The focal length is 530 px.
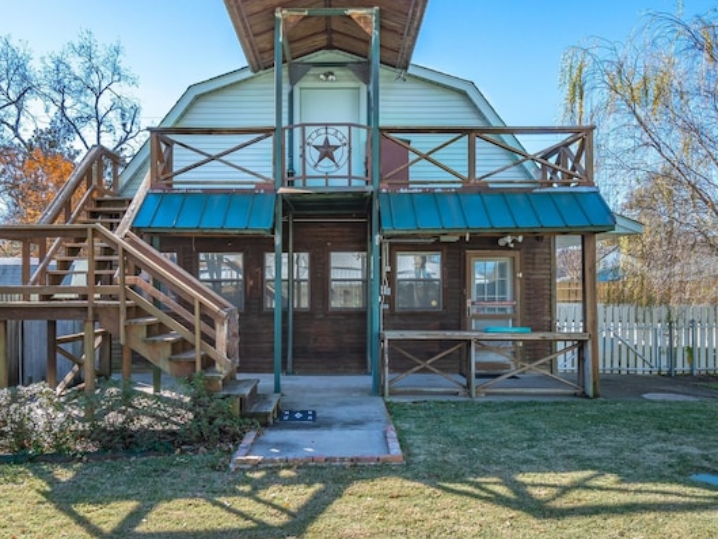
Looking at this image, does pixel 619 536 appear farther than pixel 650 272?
No

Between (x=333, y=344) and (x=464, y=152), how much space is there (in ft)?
14.3

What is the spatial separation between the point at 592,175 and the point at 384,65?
14.3 feet

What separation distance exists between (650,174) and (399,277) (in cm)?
531

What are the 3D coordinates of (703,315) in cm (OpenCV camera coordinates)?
(654, 89, 1037)

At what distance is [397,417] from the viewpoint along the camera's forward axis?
626cm

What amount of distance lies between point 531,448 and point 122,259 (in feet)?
15.1

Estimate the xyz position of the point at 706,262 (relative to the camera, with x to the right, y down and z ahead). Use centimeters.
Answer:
(660, -11, 1043)

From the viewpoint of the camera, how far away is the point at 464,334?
7445mm

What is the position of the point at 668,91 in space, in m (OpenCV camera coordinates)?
(5.87, -3.37, 10.51)

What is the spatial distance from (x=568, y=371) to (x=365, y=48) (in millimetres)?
7106

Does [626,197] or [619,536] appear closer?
[619,536]

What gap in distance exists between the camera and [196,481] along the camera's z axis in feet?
13.4

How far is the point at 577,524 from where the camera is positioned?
3350mm

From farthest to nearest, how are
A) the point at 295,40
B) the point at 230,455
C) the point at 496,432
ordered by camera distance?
the point at 295,40, the point at 496,432, the point at 230,455

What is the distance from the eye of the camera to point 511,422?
605 cm

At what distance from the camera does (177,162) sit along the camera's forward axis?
1000 centimetres

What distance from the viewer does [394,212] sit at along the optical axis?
7642 millimetres

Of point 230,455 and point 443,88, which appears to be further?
point 443,88

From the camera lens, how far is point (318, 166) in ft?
30.0

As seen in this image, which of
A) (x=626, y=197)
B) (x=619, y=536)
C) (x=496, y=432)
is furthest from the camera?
(x=626, y=197)

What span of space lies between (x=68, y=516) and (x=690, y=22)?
12306mm

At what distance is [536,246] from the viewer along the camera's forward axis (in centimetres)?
983
